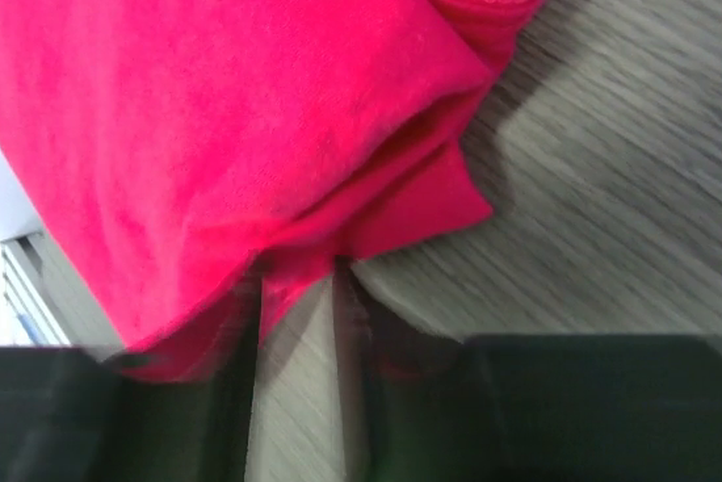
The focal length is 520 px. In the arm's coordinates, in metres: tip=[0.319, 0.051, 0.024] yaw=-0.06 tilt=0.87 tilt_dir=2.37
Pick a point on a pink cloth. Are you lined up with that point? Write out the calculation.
Pink cloth: at (225, 78)
Spot straight below the gripper: (302, 267)
Offset right in the image ~ -0.010 m
Offset up in the image ~ 0.053 m
Image right, in the arm's axes = (cos(yaw), sin(yaw)) = (cos(-0.06), sin(-0.06)) = (0.998, -0.060)
Image up, in the arm's axes = (-sin(yaw), cos(yaw)) = (0.060, 0.998)
Move = offset right * image right + offset up * image up = -0.010 * (0.998, -0.060) + 0.053 * (0.060, 0.998) = (-0.007, 0.053) m
Target = tip + move = (0.319, 0.051) + (-0.007, 0.053) = (0.312, 0.104) m
Distance to move = sqrt((-0.007)**2 + 0.053**2) = 0.053 m
Lined up (within 0.02 m)? 0.053 >= 0.02, so no
